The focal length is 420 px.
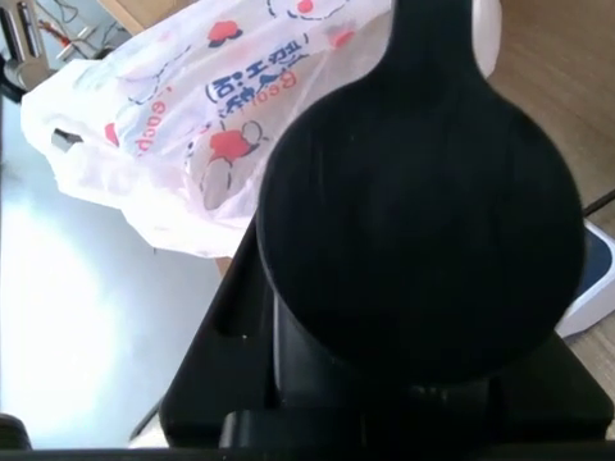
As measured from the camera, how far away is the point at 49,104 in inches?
10.43

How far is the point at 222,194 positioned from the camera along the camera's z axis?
0.39 metres

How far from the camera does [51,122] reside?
0.860ft

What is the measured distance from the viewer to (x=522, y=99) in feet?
1.00

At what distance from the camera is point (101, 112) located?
1.040 feet

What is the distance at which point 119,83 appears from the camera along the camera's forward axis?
0.32 m

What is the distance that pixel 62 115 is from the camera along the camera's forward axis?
27.0 centimetres

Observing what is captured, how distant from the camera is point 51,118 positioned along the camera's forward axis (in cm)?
26.3

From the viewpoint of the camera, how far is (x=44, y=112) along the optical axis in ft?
0.86
